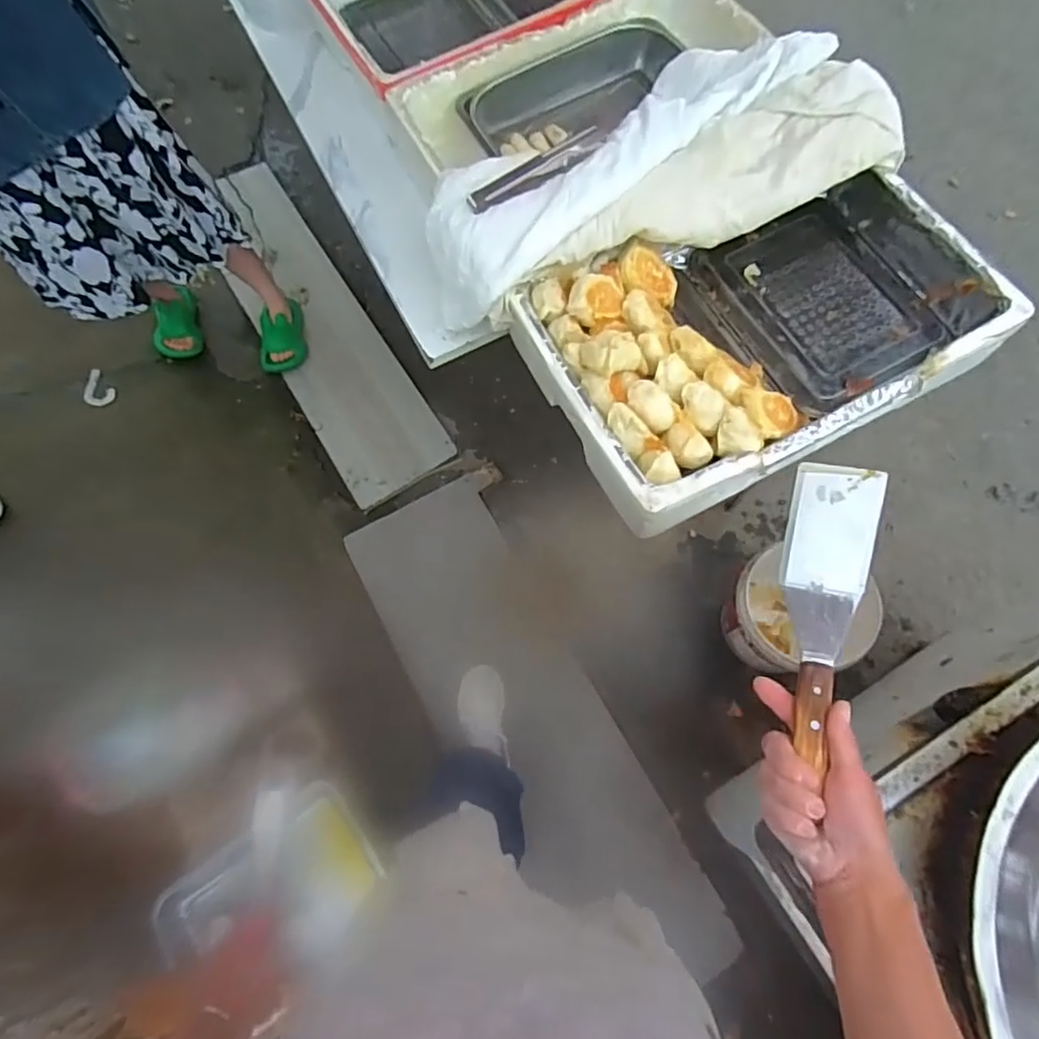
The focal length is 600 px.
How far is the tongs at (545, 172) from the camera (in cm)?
84.2
